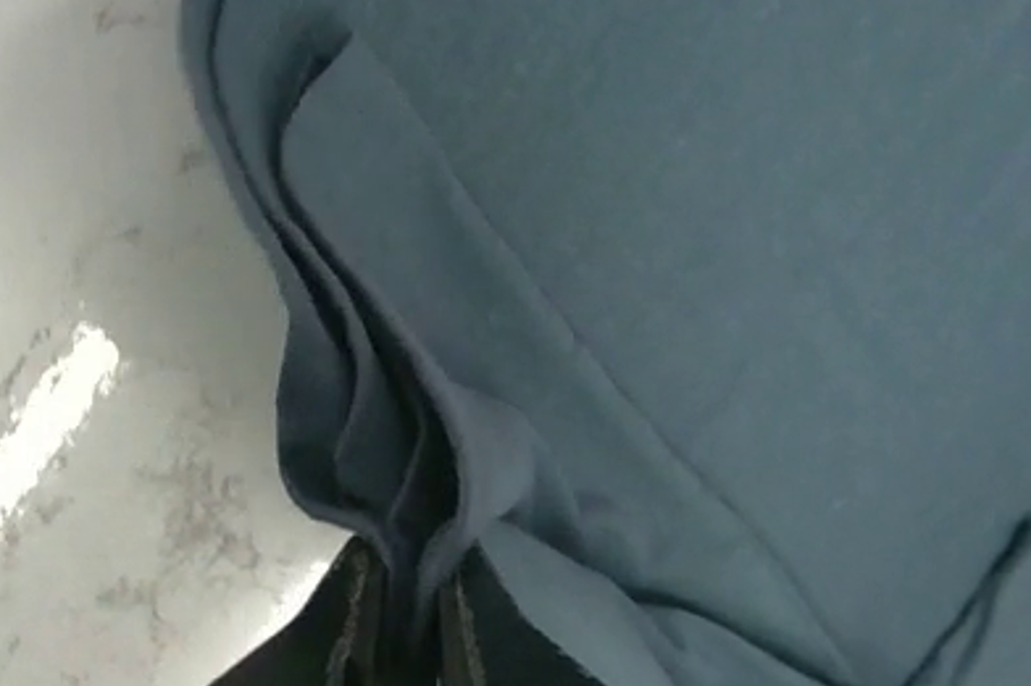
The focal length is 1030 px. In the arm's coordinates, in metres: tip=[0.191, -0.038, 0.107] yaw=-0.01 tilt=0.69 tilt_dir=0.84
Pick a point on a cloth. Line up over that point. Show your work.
Cloth: at (687, 169)
Where the gripper would land: (199, 367)
Offset right in the picture ≈ 0.137 m
Offset up in the picture ≈ 0.035 m
Picture right, in the arm's axes = (cos(yaw), sin(yaw)) = (cos(-0.01), sin(-0.01)) = (1.000, -0.010)
Picture up, in the arm's axes = (-sin(yaw), cos(yaw)) = (0.010, 1.000)
Move = offset right × picture right + offset up × picture up = 0.137 × (1.000, -0.010) + 0.035 × (0.010, 1.000) = (0.137, 0.034) m
Target = tip + move = (0.191, -0.038) + (0.137, 0.034) = (0.328, -0.004) m
Length of the move = √(0.137² + 0.034²) = 0.141 m
Lined up before the move (within 0.02 m)? 0.141 ≥ 0.02, so no
